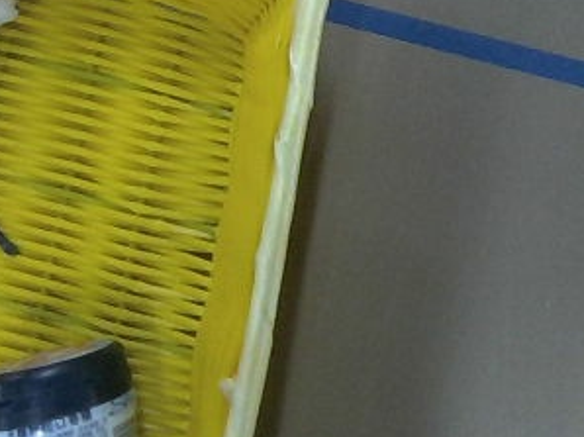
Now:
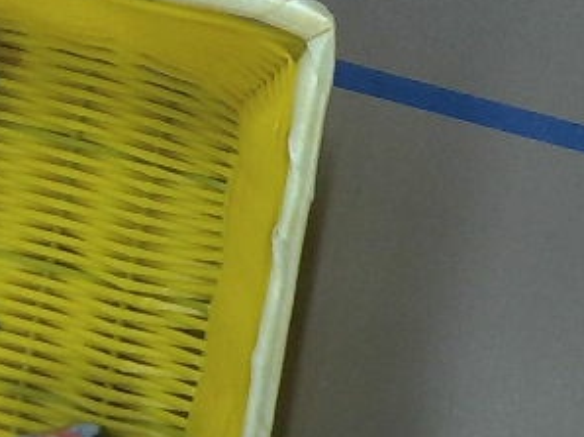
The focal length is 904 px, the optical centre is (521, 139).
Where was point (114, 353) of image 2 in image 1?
[127, 275]
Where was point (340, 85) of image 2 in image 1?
[342, 21]
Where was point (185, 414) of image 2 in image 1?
[193, 333]
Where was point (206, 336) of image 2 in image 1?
[214, 257]
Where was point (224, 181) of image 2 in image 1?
[230, 109]
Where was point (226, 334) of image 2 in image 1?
[232, 248]
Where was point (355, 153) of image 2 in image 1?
[354, 86]
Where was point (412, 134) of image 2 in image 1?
[408, 67]
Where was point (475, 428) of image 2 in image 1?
[470, 346]
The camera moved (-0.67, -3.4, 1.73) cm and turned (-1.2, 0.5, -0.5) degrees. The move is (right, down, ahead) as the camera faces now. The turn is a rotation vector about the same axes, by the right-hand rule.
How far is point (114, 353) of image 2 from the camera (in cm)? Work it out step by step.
In image 1: (127, 275)
Lens distortion: small
With the camera's turn undone = (127, 275) rotated by (1.2, -0.5, 0.5) degrees = (118, 253)
Shift in y = 253 - 353 = -100 px
Pixels from centre = 253 - 139 = 114 px
Depth = (focal length * move down - pixels from centre * move ahead) / shift = (904 * (-3.4) - 114 * 1.73) / (-100) = (-3073.6 - 197.22) / (-100) = -3270.82 / (-100) = 32.7 cm
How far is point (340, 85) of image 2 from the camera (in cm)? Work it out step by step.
In image 1: (342, 21)
Lens distortion: small
With the camera's turn undone = (342, 21) rotated by (1.2, -0.5, 0.5) degrees = (334, 0)
Shift in y = 0 - 85 = -85 px
Pixels from centre = 0 - 139 = -139 px
Depth = (focal length * move down - pixels from centre * move ahead) / shift = (904 * (-3.4) - (-139) * 1.73) / (-85) = (-3073.6 - (-240.47)) / (-85) = -2833.13 / (-85) = 33.3 cm
